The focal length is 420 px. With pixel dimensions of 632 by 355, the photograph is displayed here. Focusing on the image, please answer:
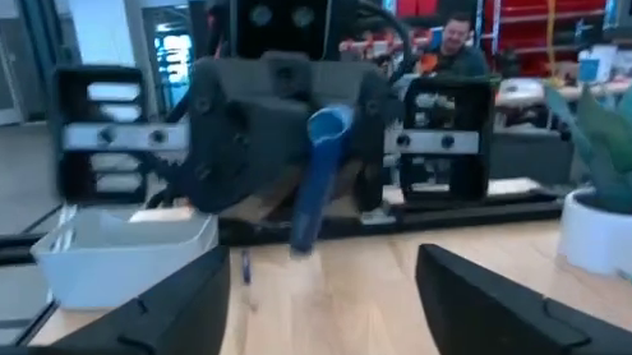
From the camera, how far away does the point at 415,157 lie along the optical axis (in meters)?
0.19

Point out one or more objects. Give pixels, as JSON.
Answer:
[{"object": "blue pen", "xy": [313, 181]}]

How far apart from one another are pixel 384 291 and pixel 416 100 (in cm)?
32.3

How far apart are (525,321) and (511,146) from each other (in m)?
2.09

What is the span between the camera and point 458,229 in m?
0.61

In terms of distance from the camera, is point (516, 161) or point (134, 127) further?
point (516, 161)

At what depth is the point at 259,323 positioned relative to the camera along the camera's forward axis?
0.42 m

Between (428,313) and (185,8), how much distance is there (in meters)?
5.03

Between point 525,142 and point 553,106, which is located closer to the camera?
point 553,106

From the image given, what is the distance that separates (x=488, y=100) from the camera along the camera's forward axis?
0.613 ft

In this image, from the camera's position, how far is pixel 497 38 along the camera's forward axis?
399.1 centimetres

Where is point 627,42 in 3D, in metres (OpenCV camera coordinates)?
(2.349, -1.017, 3.332)

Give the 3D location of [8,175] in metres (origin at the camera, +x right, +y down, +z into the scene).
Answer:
(-2.936, -0.021, 3.684)

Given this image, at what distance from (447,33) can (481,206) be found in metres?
1.81

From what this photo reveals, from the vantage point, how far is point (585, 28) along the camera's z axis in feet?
12.51

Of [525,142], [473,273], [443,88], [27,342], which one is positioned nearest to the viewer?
[473,273]

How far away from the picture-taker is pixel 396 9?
2127 mm

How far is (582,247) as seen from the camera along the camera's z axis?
1.609ft
